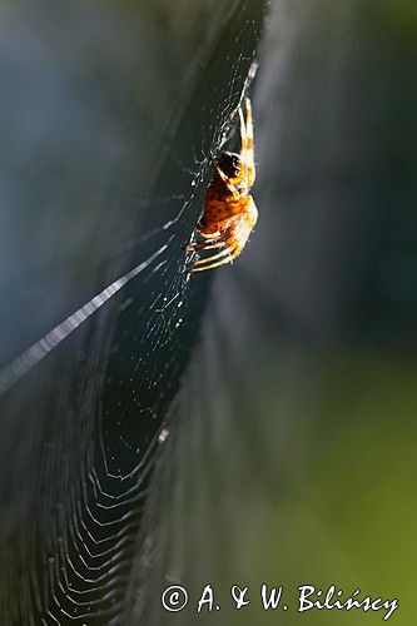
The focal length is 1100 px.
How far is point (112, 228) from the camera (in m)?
0.102
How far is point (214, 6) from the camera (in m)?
0.113
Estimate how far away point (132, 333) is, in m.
0.117
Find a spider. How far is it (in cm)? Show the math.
Pixel: (228, 203)
Edge pixels: (211, 268), (248, 98)
Apparent size = √((248 - 211)² + (268 - 98)²) = 174 px
Real size ≈ 2.0 cm
Distance = focal length × real size / apparent size = 1100 × 2.0 / 174 = 12.6 cm
